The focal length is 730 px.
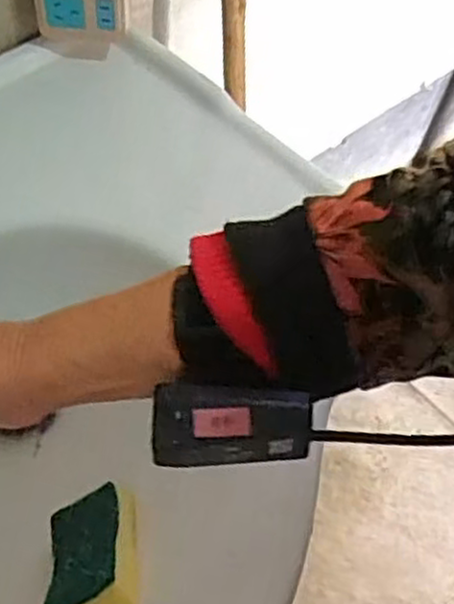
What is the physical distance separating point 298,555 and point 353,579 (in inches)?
33.64

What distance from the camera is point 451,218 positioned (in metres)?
0.307

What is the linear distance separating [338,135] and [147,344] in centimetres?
109.0

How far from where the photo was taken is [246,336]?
0.322 metres

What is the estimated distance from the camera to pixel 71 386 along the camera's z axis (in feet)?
1.132

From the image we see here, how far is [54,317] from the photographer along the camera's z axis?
1.127 ft

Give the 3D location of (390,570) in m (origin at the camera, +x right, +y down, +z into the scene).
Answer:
(0.245, 0.416, 1.213)

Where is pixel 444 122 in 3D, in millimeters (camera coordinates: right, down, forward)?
(465, -397, 1660)

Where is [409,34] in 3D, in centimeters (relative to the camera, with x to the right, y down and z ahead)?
(30.4, -46.0, 127.8)

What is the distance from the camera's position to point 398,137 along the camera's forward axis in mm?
1521

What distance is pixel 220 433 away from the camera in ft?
1.050

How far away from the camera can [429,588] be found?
120.7 cm

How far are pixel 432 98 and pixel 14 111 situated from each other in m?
1.056

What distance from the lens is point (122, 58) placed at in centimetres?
64.3

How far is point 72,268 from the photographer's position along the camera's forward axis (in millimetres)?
554
